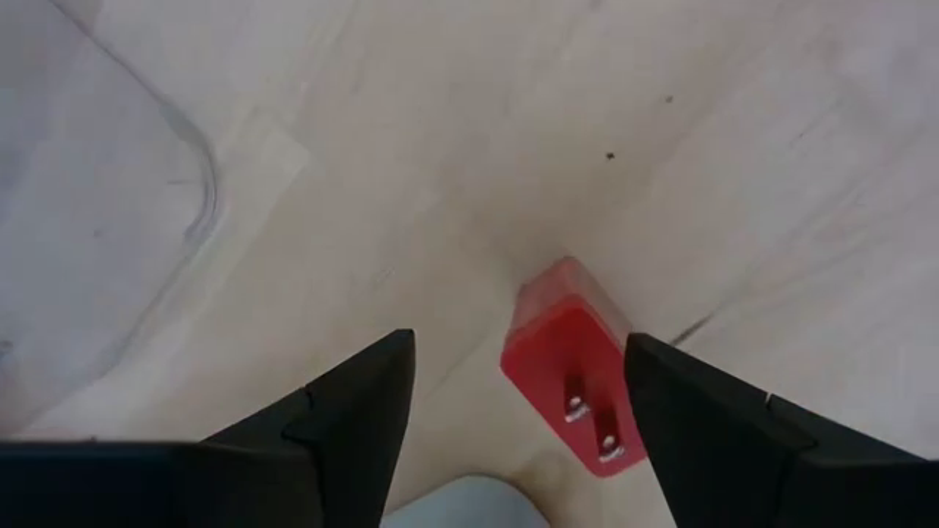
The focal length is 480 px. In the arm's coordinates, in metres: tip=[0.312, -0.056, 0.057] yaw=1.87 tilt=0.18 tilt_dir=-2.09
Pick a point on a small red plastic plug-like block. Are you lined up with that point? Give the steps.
Small red plastic plug-like block: pixel (565, 342)
Going straight down, the gripper lands at: (521, 319)
Error right in the picture: about 0.011 m
Error up in the picture: about -0.004 m
Picture right, in the arm's axes = (cos(yaw), sin(yaw)) = (cos(1.87), sin(1.87)) = (-0.295, 0.956)
Picture up, in the arm's axes = (-sin(yaw), cos(yaw)) = (-0.956, -0.295)
Move = error right * picture right + error up * picture up = 0.011 * (-0.295, 0.956) + (-0.004) * (-0.956, -0.295) = (0.001, 0.012) m
Target = tip + move = (0.312, -0.056) + (0.001, 0.012) = (0.313, -0.044) m
Distance to move = sqrt(0.001^2 + 0.012^2) = 0.012 m
Lined up (within 0.02 m)? 0.012 < 0.02, so yes
